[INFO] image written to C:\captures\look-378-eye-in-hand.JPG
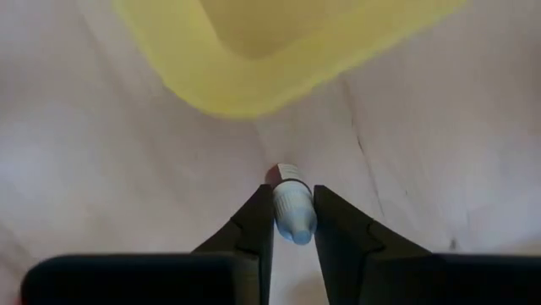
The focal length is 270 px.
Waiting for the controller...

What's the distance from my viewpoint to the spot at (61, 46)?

The depth is 4.5 inches.

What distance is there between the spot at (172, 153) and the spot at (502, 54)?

6.5 inches or so.

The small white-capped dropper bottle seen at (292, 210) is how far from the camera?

Around 3.7 inches.

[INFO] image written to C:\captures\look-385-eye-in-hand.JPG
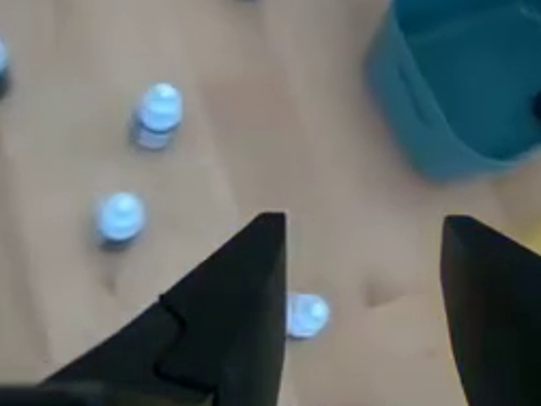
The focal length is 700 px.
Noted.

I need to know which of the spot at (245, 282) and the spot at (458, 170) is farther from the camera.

My answer is the spot at (458, 170).

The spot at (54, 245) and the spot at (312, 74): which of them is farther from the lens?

The spot at (312, 74) is farther.

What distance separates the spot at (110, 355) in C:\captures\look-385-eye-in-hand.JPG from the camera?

Maybe 2.6 inches.

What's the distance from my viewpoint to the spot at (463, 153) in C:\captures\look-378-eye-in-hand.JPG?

About 5.7 inches from the camera.

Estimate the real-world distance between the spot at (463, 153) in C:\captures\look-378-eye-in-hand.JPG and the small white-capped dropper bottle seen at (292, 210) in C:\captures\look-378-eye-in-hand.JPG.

Best guess: 4.3 inches.

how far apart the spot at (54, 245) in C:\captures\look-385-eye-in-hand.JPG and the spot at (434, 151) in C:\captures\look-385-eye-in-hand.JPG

Just about 7.0 inches.

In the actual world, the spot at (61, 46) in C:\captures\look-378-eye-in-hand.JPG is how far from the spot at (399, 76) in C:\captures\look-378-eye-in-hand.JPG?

Best guess: 5.9 inches.

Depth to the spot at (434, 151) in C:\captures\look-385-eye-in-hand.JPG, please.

13.0 inches, roughly.

